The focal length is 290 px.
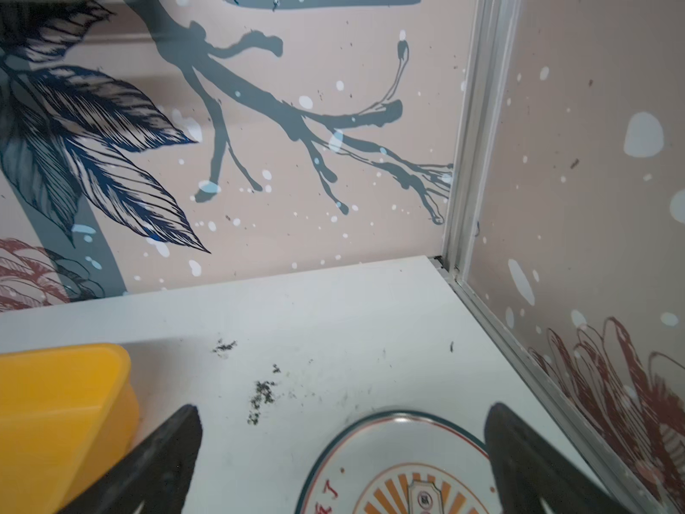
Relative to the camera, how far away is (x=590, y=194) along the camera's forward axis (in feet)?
0.914

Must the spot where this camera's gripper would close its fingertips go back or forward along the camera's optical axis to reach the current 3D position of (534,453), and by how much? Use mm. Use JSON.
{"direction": "back", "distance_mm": 23}

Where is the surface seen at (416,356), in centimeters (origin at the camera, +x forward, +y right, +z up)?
(34.8, 8.9, -11.1)

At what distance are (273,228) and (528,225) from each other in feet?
1.215

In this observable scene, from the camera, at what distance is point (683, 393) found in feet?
0.749

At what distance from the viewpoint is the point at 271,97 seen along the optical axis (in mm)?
393

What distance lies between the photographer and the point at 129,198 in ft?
1.388

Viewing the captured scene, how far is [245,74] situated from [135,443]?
0.408 metres

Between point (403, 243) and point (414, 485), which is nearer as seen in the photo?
point (414, 485)

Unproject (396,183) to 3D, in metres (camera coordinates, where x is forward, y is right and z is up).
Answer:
(0.477, 0.090, 0.114)

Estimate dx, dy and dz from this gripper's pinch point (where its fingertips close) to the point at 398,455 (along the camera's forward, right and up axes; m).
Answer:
(0.162, 0.049, -0.115)

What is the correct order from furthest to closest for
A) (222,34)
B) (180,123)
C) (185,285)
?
(185,285) → (180,123) → (222,34)

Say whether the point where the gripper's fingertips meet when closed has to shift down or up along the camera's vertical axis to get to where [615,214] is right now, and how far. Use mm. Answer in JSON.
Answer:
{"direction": "up", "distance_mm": 85}

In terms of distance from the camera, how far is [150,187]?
422mm

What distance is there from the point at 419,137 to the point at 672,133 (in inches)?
11.03

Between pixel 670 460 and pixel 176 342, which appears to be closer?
pixel 670 460

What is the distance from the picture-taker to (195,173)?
0.424 metres

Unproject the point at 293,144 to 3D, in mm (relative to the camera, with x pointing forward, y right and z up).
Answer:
(426, -72, 156)

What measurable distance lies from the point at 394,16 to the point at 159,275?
502 millimetres

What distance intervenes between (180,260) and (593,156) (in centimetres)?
55.3

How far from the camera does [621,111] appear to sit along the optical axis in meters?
0.242

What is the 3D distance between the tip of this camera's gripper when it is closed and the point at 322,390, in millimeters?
236

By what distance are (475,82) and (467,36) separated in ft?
0.184

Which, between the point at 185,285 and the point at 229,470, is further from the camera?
the point at 185,285

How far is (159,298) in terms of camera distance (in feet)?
1.500

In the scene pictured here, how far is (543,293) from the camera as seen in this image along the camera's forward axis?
1.163 feet

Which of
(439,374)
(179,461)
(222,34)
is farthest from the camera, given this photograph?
(222,34)
